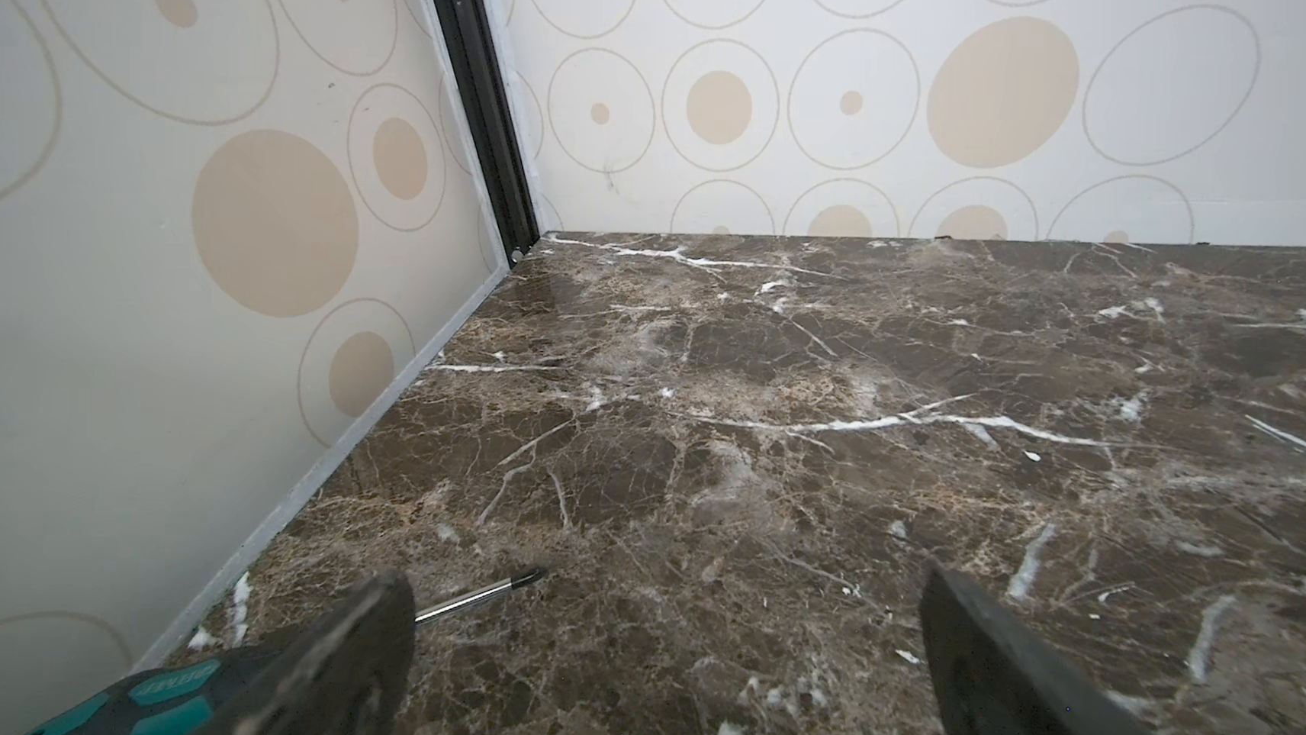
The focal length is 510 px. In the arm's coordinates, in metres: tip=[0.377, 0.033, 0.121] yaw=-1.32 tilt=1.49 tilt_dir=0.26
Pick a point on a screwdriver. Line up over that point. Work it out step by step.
Screwdriver: at (143, 691)
Where the gripper would land: below the image
Offset right in the image ≈ -0.185 m
Offset up in the image ≈ 0.034 m
Image right, in the arm's axes = (cos(yaw), sin(yaw)) = (cos(-1.32), sin(-1.32)) = (0.248, -0.969)
Image up, in the arm's axes = (-sin(yaw), cos(yaw)) = (0.969, 0.248)
Move = offset right × image right + offset up × image up = -0.185 × (0.248, -0.969) + 0.034 × (0.969, 0.248) = (-0.013, 0.188) m
New position = tip + move = (0.377, 0.033) + (-0.013, 0.188) = (0.364, 0.221) m
Distance to move = √((-0.013)² + 0.188²) = 0.188 m
Lined up before the move (within 0.02 m)? 0.188 ≥ 0.02, so no
